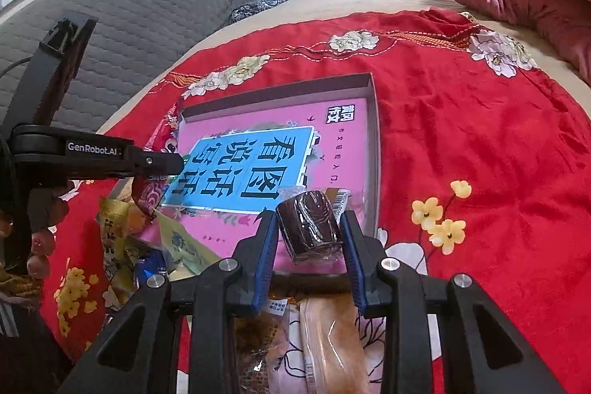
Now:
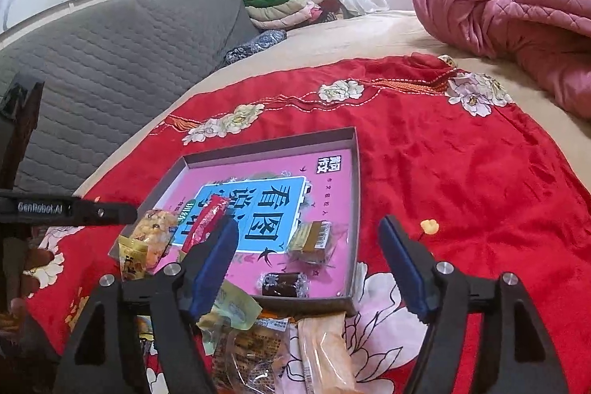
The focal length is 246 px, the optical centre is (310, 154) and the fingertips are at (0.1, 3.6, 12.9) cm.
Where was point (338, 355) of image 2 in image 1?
[348, 347]
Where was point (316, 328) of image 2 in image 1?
[321, 311]
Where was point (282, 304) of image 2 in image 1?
[279, 280]
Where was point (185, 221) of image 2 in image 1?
[177, 179]
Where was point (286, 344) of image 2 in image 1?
[284, 329]
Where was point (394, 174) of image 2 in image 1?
[416, 126]
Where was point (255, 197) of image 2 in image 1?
[255, 149]
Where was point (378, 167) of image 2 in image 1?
[397, 117]
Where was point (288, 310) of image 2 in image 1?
[286, 287]
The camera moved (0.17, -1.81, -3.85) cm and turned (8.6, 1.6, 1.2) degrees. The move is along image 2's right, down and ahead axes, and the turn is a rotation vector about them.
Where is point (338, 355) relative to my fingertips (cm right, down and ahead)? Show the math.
In image 1: (348, 347)
Lens distortion: too large to triangulate
Estimated depth ≈ 11.9 cm
Right of the camera ≈ 1.8 cm
Down from the camera ≈ 13.0 cm
From the fingertips = (right, down, depth) - fingertips = (1.8, 13.0, 11.9) - (0.1, 3.6, 12.9) = (1.7, 9.4, -1.0) cm
Is that point where the fingertips would close? no
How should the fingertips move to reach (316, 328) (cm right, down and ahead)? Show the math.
In image 1: (321, 311)
Lens distortion: too large to triangulate
Estimated depth ≈ 13.9 cm
Right of the camera ≈ 0.4 cm
Down from the camera ≈ 12.0 cm
From the fingertips = (right, down, depth) - fingertips = (0.4, 12.0, 13.9) - (0.1, 3.6, 12.9) = (0.3, 8.4, 1.0) cm
Is that point where the fingertips would close? no
